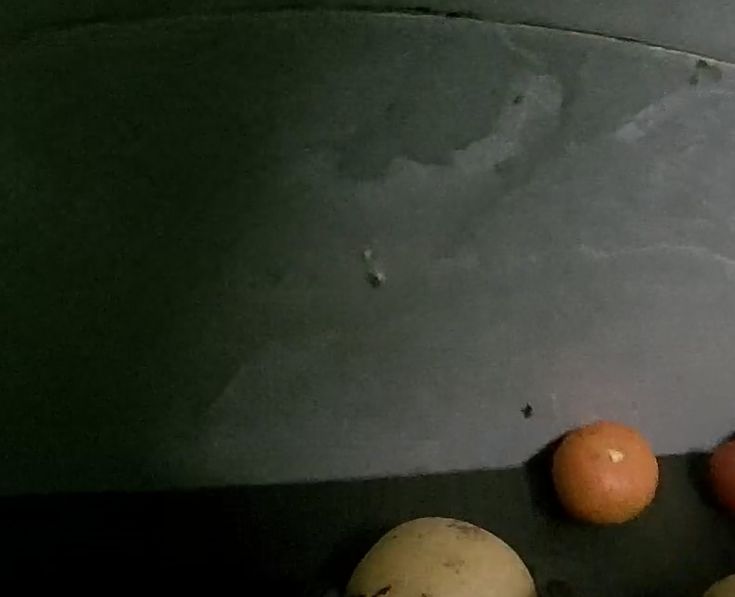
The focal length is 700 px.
how far is the point at <649, 392> from the point at <461, 501> in real life
(Unit: millimetres) A rough figure will do. Tell me briefly.
It comes to 67 mm.
Is an orange mandarin visible? Write 1 for yes and 0 for no.
1
